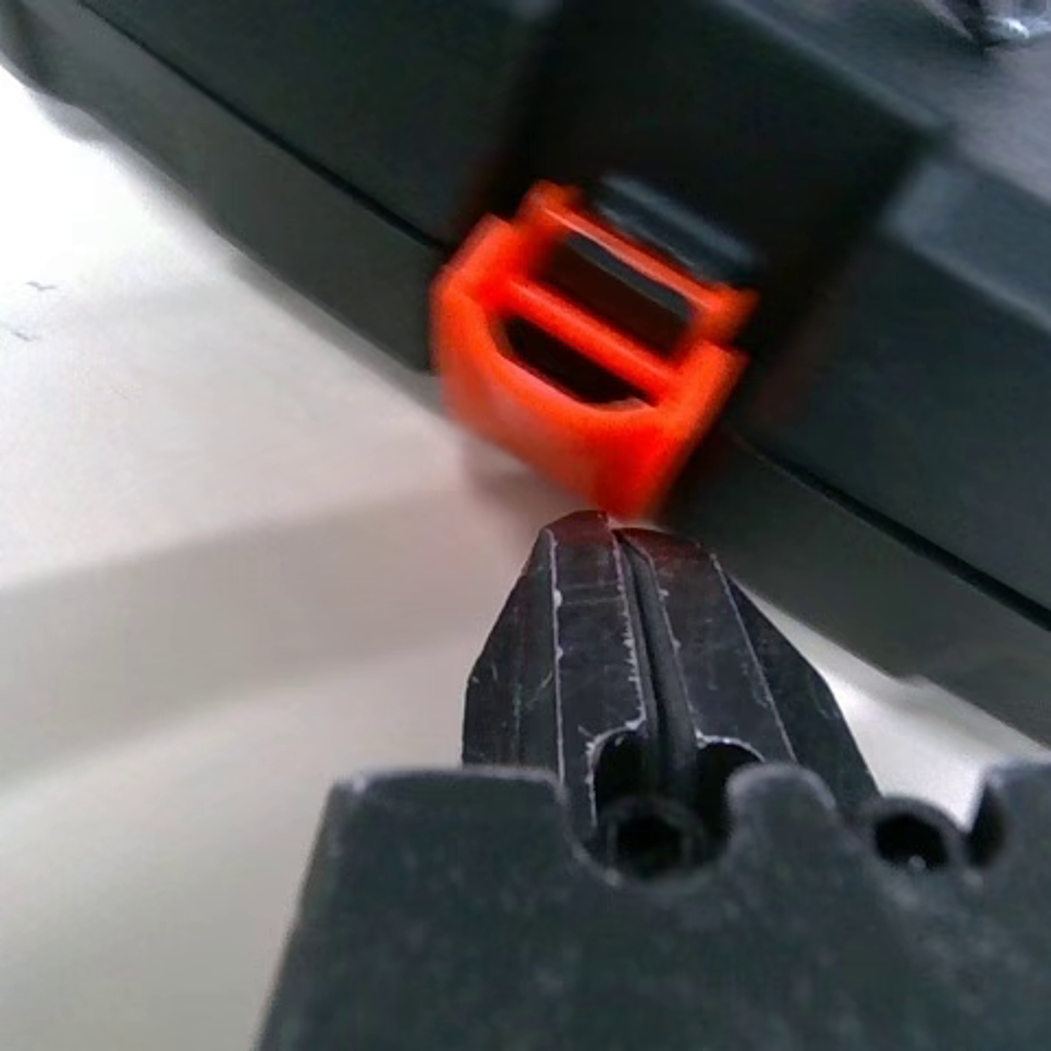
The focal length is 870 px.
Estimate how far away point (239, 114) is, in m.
0.09
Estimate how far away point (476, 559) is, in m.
0.11
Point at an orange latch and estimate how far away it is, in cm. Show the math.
Pixel: (594, 373)
Opposite edges: (514, 452), (638, 245)
Apparent size = √((638 − 514)² + (452 − 245)²) = 241 px
Physical size ≈ 2.5 cm
Distance from the camera = focal length × physical size / apparent size = 870 × 2.5 / 241 = 9.0 cm
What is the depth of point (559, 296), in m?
0.09
